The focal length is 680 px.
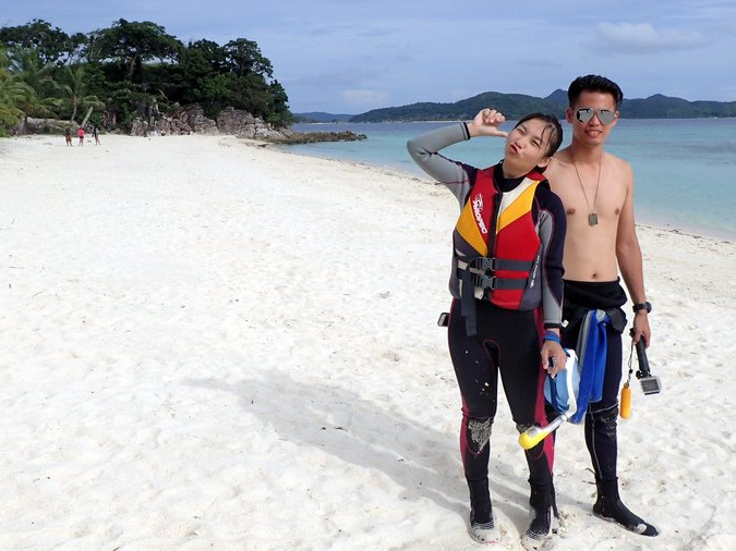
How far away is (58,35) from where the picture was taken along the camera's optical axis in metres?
72.0

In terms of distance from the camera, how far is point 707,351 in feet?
19.9

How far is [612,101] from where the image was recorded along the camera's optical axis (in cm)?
287

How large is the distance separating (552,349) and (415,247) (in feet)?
25.5

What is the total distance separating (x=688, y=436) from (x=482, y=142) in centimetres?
7269

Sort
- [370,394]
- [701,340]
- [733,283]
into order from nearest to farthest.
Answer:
[370,394]
[701,340]
[733,283]

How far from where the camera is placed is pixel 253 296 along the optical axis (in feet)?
23.4

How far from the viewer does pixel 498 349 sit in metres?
2.80

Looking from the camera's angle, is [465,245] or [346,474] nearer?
[465,245]

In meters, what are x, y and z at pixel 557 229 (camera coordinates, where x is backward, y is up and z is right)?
(-2.66, 0.18, 0.75)

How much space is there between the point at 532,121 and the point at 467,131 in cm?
28

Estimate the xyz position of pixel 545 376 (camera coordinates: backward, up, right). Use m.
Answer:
(-2.79, -0.41, 0.73)

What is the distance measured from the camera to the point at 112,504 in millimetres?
3321

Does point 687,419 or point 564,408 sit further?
point 687,419

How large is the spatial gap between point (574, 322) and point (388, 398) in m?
2.11

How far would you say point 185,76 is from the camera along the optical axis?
67.5m

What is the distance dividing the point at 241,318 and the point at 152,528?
336 cm

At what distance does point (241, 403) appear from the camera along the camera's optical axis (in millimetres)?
4556

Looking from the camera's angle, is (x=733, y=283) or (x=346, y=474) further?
(x=733, y=283)

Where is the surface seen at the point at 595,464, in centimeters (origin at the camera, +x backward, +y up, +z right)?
(-322, -88, 107)

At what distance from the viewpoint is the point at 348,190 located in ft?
67.9

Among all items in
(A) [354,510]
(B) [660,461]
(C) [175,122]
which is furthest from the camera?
(C) [175,122]

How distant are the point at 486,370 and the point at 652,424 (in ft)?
7.16
